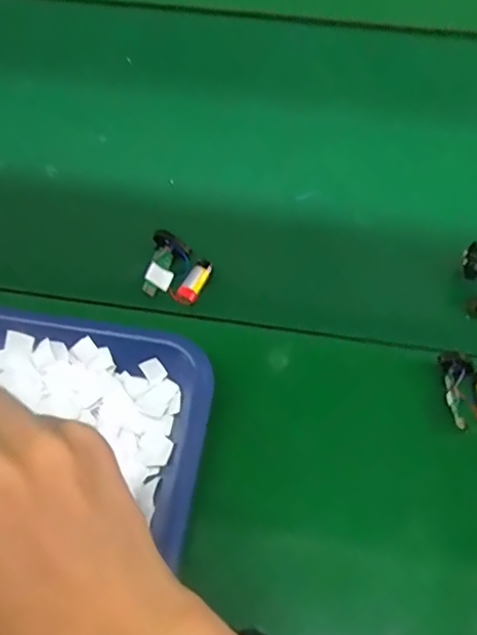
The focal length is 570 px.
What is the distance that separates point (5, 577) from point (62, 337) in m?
0.244

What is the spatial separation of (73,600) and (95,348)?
232mm

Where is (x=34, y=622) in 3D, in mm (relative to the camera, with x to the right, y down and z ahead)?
(-64, 95, 174)

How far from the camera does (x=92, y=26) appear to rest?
2.363 feet

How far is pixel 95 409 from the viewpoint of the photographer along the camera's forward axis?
1.250ft

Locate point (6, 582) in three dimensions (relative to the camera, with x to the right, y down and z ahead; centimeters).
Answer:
(-6.9, 7.9, 16.6)

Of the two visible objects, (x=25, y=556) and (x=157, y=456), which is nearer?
(x=25, y=556)

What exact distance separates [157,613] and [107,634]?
0.67 inches

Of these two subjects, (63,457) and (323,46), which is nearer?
(63,457)

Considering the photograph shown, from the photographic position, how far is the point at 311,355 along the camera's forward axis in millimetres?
420

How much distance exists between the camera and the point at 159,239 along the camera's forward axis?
452mm

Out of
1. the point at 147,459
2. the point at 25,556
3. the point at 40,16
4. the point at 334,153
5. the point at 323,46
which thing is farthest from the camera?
the point at 334,153

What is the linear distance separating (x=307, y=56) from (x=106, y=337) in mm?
544

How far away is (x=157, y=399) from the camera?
15.32 inches

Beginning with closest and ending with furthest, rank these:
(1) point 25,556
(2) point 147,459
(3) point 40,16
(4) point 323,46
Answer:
(1) point 25,556 < (2) point 147,459 < (3) point 40,16 < (4) point 323,46

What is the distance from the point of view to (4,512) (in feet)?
0.540

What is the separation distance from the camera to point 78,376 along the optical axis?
39.0 cm

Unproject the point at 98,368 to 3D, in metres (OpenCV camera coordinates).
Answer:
(-0.096, 0.035, 0.387)

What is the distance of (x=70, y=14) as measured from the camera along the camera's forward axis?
68.9 centimetres

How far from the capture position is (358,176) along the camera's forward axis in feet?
2.847

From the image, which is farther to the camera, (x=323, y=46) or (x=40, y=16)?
(x=323, y=46)

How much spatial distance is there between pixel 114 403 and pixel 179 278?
4.95 inches

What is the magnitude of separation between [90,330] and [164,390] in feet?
0.217
